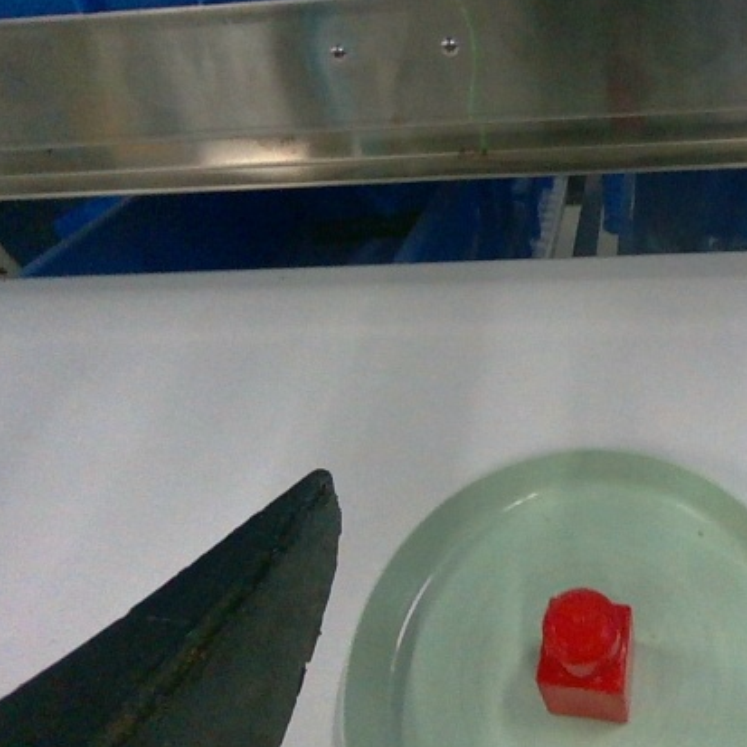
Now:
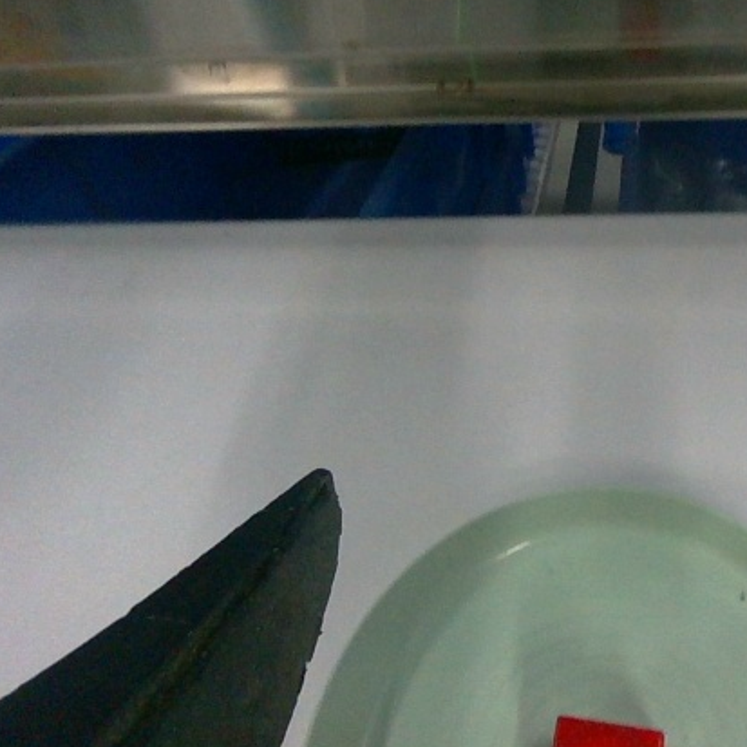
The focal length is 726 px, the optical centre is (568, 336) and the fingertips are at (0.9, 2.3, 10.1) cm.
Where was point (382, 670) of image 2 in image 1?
[409, 593]
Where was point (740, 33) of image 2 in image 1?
[711, 106]
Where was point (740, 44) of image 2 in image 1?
[711, 114]
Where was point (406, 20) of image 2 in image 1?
[435, 102]
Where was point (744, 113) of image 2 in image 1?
[713, 165]
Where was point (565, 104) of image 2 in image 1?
[561, 163]
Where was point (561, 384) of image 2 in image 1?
[561, 379]
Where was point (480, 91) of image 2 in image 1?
[492, 155]
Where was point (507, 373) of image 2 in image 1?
[517, 372]
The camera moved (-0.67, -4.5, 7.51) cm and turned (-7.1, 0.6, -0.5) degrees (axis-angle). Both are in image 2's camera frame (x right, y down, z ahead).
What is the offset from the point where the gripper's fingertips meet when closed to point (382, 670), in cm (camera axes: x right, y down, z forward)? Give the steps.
In image 1: (409, 593)
Lens distortion: small
Corrected for the turn = (409, 593) rotated by (7.1, -0.6, 0.5) degrees = (405, 495)
Parallax in y = 495 - 670 = -175 px
Pixels from centre = 495 - 336 = 159 px
Depth = (focal length * move down - pixels from centre * move ahead) / parallax = (726 * (-4.5) - 159 * 7.51) / (-175) = (-3267 - 1194.09) / (-175) = -4461.09 / (-175) = 25.5 cm
Right of the camera = (x - centre x) * depth / focal length = (382 - 568) * 25.5 / 726 = -6.5 cm
Down from the camera = (y - centre y) * depth / focal length = (670 - 336) * 25.5 / 726 = 11.7 cm
From the fingertips = (right, down, depth) - fingertips = (-6.5, 11.7, 25.5) - (0.9, 2.3, 10.1) = (-7.4, 9.4, 15.4) cm
If I closed now, would that point be between the fingertips? no
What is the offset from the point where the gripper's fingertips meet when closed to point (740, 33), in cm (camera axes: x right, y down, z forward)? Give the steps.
In image 1: (711, 106)
Lens distortion: small
Corrected for the turn = (711, 106) rotated by (7.1, -0.6, 0.5) degrees = (712, 4)
Parallax in y = 4 - 33 = -29 px
Pixels from centre = 4 - 336 = -332 px
Depth = (focal length * move down - pixels from centre * move ahead) / parallax = (726 * (-4.5) - (-332) * 7.51) / (-29) = (-3267 - (-2493.32)) / (-29) = -773.68 / (-29) = 26.7 cm
Right of the camera ≈ 6.5 cm
Down from the camera ≈ -11.3 cm
From the fingertips = (right, down, depth) - fingertips = (6.5, -11.3, 26.7) - (0.9, 2.3, 10.1) = (5.6, -13.6, 16.6) cm
If I closed now, would that point be between the fingertips? no
